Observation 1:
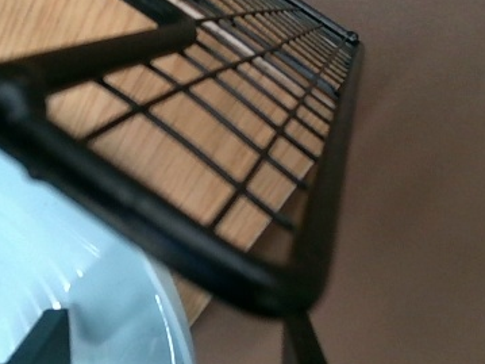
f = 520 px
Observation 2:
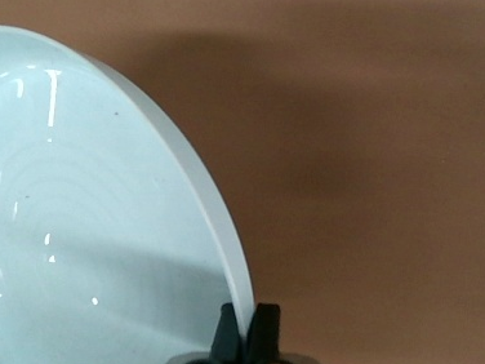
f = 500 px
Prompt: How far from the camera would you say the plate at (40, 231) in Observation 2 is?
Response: Close to 20 cm.

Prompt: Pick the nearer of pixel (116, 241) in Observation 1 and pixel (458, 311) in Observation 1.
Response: Pixel (116, 241) in Observation 1 is closer.

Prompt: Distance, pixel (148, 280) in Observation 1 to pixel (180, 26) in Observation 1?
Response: Around 8 cm, point to point.

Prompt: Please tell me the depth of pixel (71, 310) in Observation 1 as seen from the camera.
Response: The camera is 16 cm from pixel (71, 310) in Observation 1.

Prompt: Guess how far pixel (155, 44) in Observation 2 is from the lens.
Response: It's about 31 cm away.

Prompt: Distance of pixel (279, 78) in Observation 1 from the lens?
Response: Roughly 12 cm from the viewpoint.

